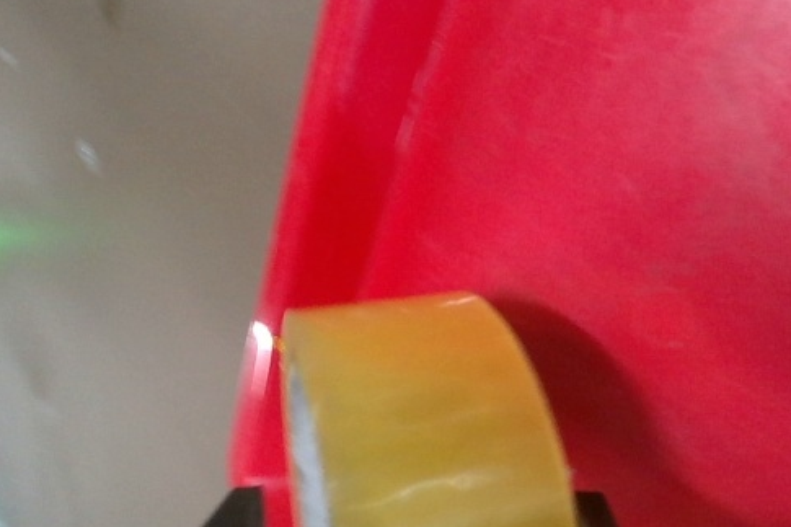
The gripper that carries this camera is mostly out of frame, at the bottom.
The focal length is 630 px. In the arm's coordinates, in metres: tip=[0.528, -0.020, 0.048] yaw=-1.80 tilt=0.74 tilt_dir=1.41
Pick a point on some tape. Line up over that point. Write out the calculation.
Tape: at (436, 514)
Spot straight below the gripper: (422, 514)
Offset right in the image ≈ 0.029 m
Offset up in the image ≈ 0.020 m
Image right, in the arm's axes = (cos(yaw), sin(yaw)) = (cos(-1.80), sin(-1.80)) = (-0.227, -0.974)
Image up, in the arm's axes = (-sin(yaw), cos(yaw)) = (0.974, -0.227)
Move = offset right × image right + offset up × image up = 0.029 × (-0.227, -0.974) + 0.020 × (0.974, -0.227) = (0.013, -0.033) m
Goal = tip + move = (0.528, -0.020) + (0.013, -0.033) = (0.541, -0.053) m
Distance to move = √(0.013² + (-0.033)²) = 0.035 m
Lined up to begin with (within 0.02 m)? 0.035 ≥ 0.02, so no
